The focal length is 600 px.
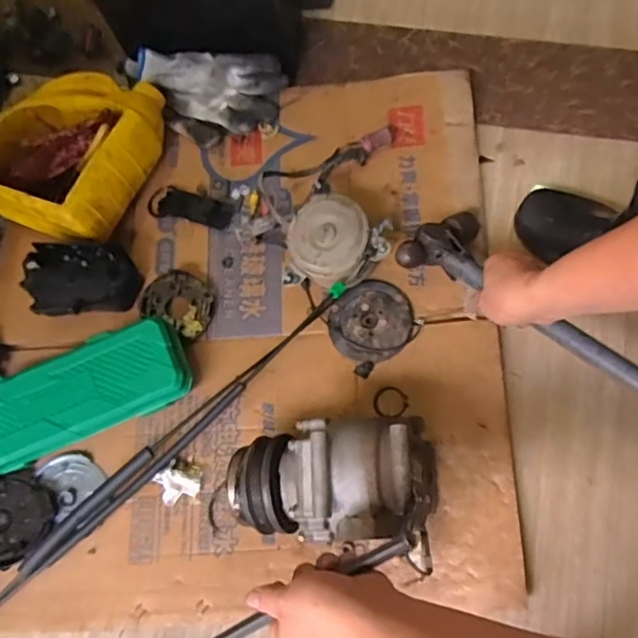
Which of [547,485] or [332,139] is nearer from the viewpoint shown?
[547,485]

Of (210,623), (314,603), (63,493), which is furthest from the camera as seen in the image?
(63,493)

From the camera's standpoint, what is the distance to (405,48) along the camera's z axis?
0.89 m

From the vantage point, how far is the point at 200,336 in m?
0.77

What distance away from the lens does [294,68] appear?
35.14 inches

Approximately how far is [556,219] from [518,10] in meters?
0.37

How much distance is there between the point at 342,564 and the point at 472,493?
0.832 ft

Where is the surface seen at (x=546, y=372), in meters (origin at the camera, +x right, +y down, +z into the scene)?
(0.273, 0.065, 0.687)

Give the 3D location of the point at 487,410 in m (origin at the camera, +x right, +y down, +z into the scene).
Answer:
(0.196, 0.107, 0.668)

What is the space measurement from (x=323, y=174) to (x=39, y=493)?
52.5cm

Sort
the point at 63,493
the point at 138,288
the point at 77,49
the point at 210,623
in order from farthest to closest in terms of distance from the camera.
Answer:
the point at 77,49 → the point at 138,288 → the point at 63,493 → the point at 210,623

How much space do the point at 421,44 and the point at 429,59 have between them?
3.2cm

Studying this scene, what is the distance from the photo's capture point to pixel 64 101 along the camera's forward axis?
83.5 centimetres

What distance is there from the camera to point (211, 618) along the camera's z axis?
2.111 feet

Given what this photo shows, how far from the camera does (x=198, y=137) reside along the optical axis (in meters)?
0.86

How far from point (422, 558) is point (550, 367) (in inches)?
10.83

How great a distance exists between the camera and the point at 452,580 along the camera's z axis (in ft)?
2.01

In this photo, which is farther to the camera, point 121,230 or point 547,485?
point 121,230

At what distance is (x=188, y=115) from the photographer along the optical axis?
872 mm

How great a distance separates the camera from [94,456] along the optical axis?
73.5 cm

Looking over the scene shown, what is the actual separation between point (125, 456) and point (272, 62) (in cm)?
55.1

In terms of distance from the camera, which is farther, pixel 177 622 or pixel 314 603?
pixel 177 622

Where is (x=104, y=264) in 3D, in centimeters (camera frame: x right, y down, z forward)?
(-25.4, -6.2, 75.0)
